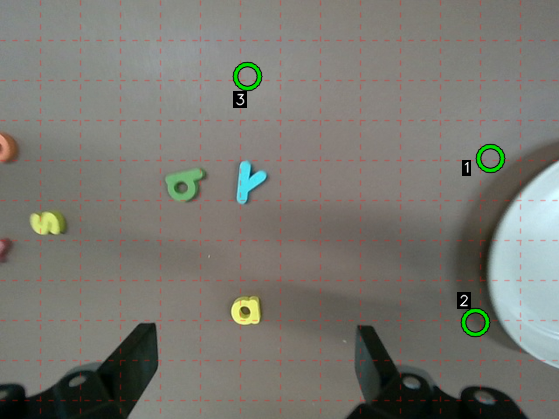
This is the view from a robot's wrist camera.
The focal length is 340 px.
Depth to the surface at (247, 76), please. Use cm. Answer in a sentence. The surface at (247, 76) sits 27 cm from the camera.
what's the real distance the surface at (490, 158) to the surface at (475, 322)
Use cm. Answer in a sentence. The surface at (490, 158) and the surface at (475, 322) sit about 15 cm from each other.
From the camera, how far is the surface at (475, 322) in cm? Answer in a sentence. The surface at (475, 322) sits 30 cm from the camera.
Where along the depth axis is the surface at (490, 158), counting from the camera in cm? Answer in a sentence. Looking through the camera, the surface at (490, 158) is about 27 cm away.
